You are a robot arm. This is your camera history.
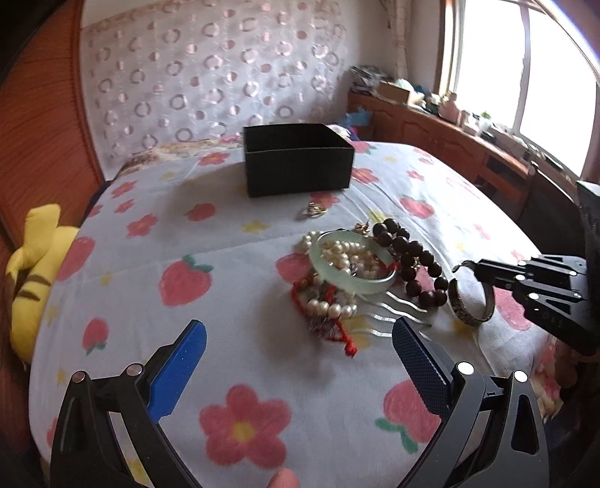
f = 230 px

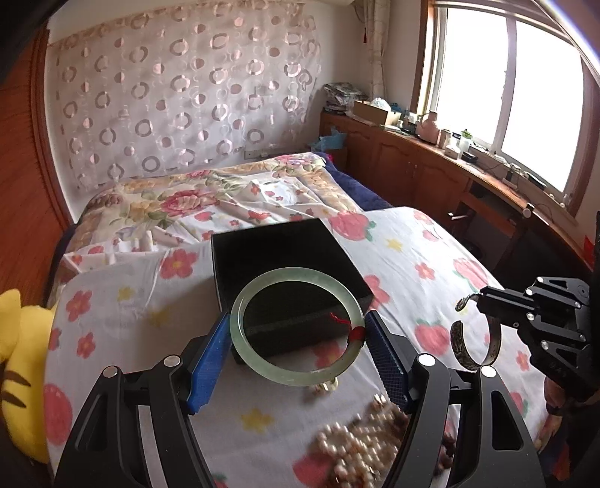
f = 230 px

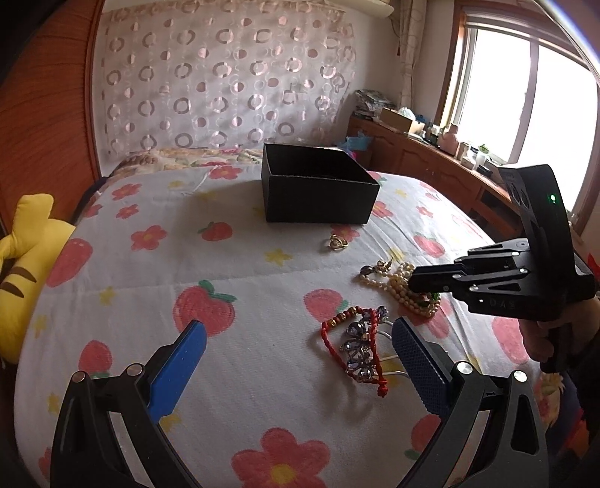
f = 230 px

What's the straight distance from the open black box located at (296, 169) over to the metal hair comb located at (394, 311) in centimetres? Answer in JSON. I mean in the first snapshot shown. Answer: {"estimate_cm": 17.9}
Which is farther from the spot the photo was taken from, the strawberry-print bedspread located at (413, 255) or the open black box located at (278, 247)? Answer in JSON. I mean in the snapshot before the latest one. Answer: {"estimate": "strawberry-print bedspread"}
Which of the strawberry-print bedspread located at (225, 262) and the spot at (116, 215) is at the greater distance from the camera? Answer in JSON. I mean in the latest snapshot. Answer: {"estimate": "spot at (116, 215)"}
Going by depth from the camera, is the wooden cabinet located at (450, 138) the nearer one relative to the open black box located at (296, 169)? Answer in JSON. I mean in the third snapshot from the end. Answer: {"estimate": false}
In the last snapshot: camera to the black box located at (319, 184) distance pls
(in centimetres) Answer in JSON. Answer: {"estimate_cm": 23.2}
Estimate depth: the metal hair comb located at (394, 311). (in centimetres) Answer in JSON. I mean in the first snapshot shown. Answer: {"estimate_cm": 16.1}
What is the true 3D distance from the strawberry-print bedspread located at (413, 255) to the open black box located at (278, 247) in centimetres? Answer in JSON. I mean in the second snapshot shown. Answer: {"estimate_cm": 20.8}
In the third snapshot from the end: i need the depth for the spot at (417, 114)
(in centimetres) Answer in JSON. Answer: {"estimate_cm": 125.8}
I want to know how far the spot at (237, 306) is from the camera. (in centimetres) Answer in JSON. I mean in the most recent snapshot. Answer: {"estimate_cm": 16.8}
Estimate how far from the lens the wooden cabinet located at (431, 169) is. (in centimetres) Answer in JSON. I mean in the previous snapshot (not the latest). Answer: {"estimate_cm": 118.1}
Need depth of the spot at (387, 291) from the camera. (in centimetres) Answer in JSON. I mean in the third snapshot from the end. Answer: {"estimate_cm": 17.4}
